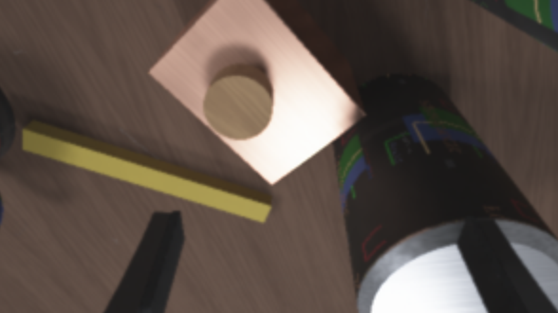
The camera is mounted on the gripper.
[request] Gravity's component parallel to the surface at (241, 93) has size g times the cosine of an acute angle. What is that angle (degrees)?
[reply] 90 deg
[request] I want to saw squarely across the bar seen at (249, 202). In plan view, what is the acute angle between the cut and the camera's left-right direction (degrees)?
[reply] 72 deg
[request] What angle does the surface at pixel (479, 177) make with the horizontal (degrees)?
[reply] 90 deg
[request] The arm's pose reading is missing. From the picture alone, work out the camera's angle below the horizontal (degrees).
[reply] 58 deg
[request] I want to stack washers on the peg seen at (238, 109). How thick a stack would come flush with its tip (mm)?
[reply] 12 millimeters
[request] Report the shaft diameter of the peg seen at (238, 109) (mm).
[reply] 25 millimeters
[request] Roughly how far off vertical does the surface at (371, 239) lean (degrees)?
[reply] 0 deg
